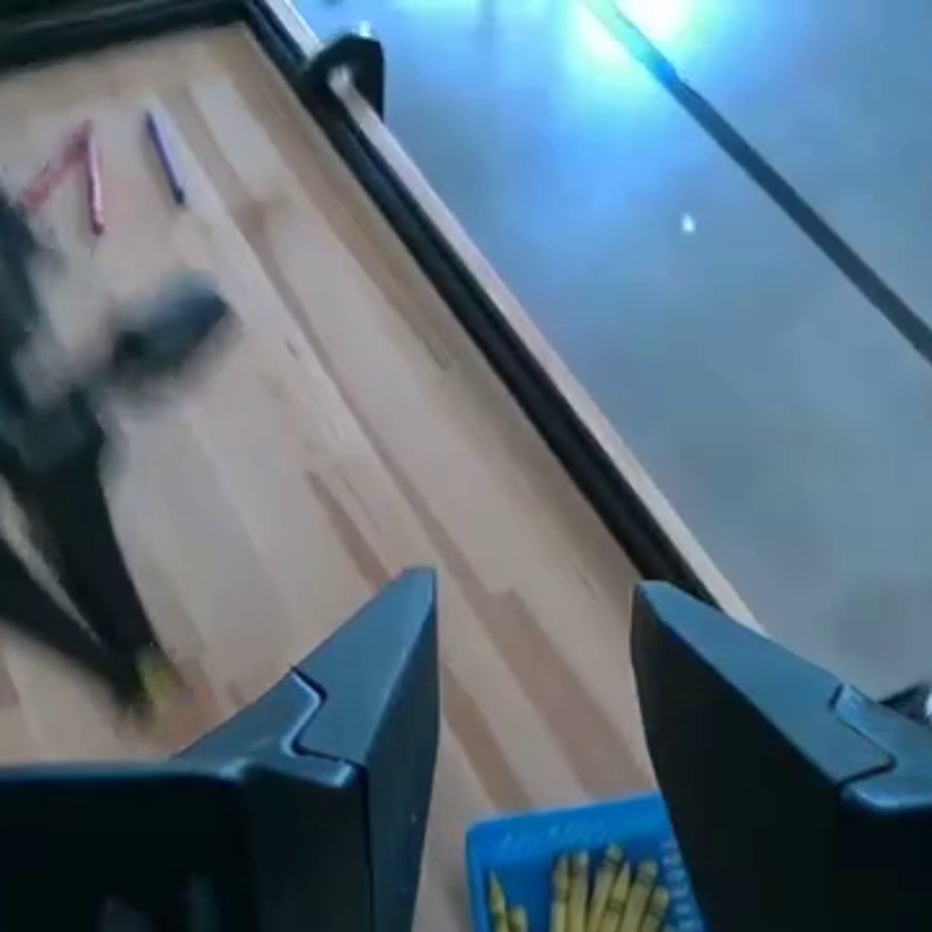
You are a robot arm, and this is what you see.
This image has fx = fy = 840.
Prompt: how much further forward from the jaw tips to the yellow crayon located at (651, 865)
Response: 21.3 cm

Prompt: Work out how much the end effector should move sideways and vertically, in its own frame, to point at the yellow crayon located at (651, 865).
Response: right by 7.2 cm, down by 26.5 cm

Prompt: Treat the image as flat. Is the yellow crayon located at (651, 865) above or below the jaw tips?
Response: below

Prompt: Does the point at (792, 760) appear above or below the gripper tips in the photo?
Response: below

